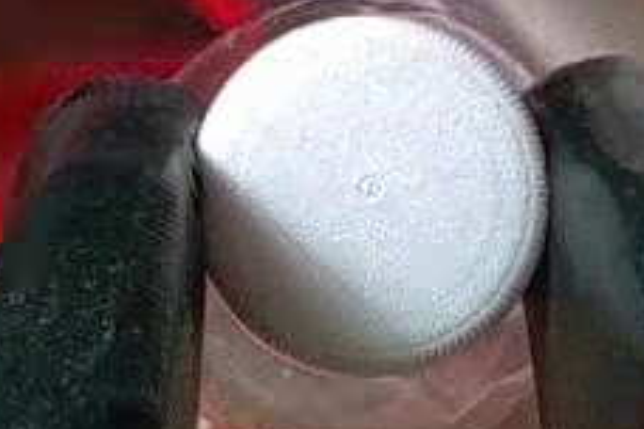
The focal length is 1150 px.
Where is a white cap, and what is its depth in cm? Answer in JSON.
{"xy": [371, 159], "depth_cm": 8.8}
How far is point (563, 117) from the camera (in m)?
0.089
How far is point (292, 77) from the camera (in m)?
0.090
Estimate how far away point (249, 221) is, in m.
0.088
